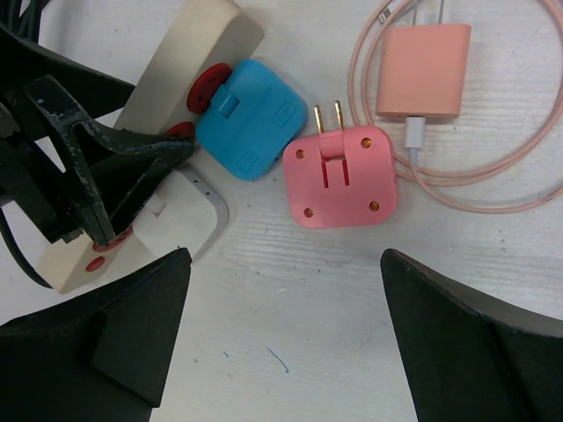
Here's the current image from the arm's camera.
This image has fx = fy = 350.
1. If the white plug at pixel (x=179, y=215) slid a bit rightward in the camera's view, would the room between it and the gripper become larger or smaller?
smaller
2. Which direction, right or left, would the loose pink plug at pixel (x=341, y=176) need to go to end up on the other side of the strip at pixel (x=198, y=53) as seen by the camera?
left
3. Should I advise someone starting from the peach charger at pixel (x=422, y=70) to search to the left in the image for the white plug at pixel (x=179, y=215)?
yes
